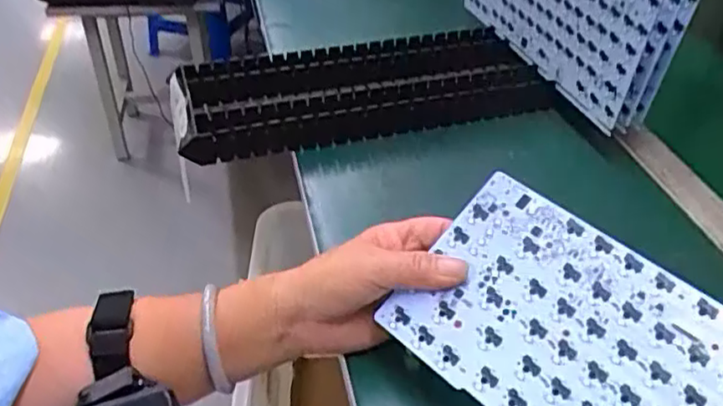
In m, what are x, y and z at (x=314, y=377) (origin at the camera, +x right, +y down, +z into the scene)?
(-0.093, 0.344, 1.311)

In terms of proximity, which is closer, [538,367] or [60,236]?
[538,367]

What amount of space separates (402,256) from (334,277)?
1.72 inches

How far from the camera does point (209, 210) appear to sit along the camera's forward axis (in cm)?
167.3

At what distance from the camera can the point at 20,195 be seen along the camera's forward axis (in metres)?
1.853

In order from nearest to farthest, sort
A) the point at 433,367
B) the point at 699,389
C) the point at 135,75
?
the point at 699,389 < the point at 433,367 < the point at 135,75

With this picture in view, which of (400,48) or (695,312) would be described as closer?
(695,312)

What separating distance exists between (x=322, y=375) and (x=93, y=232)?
860mm

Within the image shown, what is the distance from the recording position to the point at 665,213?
0.560 m

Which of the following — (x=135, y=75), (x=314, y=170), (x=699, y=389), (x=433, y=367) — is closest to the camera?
(x=699, y=389)

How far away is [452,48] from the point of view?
2.354ft

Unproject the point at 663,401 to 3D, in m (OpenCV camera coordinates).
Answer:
(0.153, 0.101, 0.337)

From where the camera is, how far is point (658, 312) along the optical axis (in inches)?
14.08

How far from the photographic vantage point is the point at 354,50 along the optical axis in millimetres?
689

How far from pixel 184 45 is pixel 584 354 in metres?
2.075

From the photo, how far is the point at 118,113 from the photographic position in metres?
1.840

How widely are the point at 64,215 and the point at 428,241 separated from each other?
165.0 centimetres

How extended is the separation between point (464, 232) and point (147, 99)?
1.826 metres

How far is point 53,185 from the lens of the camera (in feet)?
6.037

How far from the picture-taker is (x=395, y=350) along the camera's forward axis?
1.388 ft

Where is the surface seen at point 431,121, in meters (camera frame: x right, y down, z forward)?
(0.067, -0.078, 0.635)

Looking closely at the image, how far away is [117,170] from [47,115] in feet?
0.866

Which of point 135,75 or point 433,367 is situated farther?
point 135,75
